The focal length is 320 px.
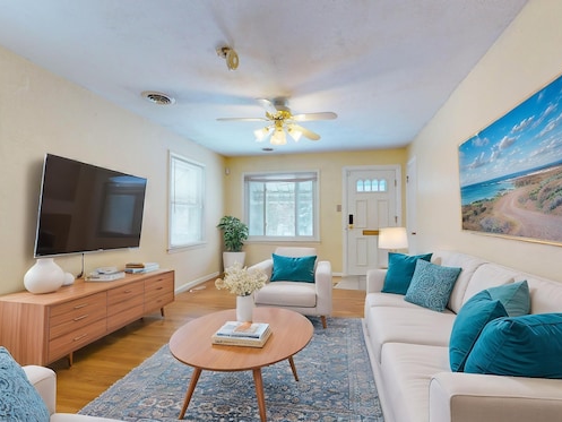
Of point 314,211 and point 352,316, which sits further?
point 314,211

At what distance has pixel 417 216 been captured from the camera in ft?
15.7

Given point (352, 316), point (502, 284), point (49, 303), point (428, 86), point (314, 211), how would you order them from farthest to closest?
point (314, 211) → point (352, 316) → point (428, 86) → point (49, 303) → point (502, 284)

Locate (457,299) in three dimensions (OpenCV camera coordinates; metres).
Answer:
(1.26, 0.63, 2.22)

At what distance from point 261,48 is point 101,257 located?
2.62 metres

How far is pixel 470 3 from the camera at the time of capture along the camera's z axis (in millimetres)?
1875

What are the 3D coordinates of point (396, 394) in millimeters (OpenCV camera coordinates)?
(494, 784, 1343)

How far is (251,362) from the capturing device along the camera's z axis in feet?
5.37

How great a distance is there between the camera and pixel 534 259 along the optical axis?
183 centimetres

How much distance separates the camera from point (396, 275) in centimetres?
283

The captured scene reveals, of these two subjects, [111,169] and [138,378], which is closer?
[138,378]

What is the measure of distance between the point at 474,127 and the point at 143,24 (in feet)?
8.73

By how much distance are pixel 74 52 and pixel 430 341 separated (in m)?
3.24

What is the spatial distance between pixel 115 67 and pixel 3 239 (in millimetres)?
1621

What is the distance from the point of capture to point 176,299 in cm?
437

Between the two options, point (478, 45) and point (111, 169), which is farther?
point (111, 169)

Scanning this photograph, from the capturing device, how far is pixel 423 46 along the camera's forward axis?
2.35 meters

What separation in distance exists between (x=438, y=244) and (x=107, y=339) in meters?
3.63

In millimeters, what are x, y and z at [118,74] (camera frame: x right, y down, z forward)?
(-1449, -1220, 2846)

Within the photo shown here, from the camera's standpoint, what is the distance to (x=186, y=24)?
2.12m

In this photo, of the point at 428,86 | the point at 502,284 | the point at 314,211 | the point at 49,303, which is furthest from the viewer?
the point at 314,211

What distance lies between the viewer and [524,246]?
1.94 meters

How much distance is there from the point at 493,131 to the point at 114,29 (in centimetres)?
276
